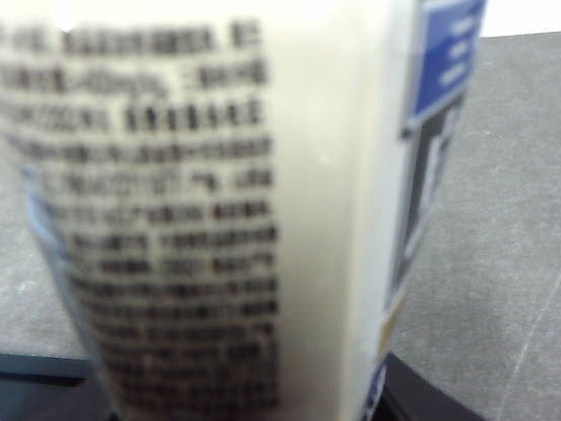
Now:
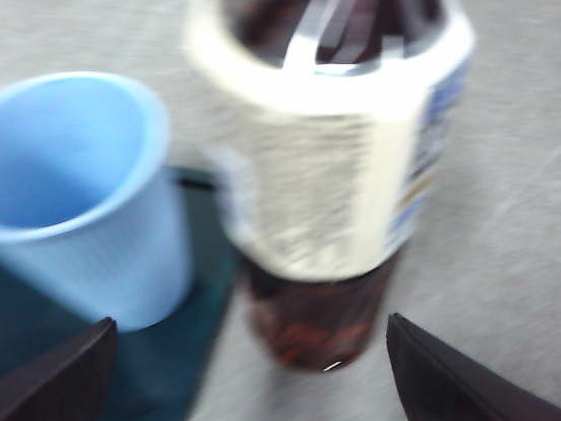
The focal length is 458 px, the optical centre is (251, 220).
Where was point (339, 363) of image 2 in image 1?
out of view
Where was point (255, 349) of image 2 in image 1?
out of view
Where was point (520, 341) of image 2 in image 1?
out of view
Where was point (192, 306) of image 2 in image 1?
out of view
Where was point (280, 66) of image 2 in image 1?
out of view
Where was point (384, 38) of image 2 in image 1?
out of view
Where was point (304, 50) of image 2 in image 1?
out of view
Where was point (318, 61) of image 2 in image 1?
out of view
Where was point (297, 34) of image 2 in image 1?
out of view
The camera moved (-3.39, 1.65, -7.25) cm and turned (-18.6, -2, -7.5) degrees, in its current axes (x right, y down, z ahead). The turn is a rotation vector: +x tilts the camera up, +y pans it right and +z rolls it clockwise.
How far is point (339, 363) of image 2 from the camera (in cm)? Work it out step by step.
In image 1: out of view, so can't triangulate
Depth ≈ 22.1 cm
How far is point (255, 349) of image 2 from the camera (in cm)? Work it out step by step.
In image 1: out of view, so can't triangulate
Depth ≈ 23.3 cm
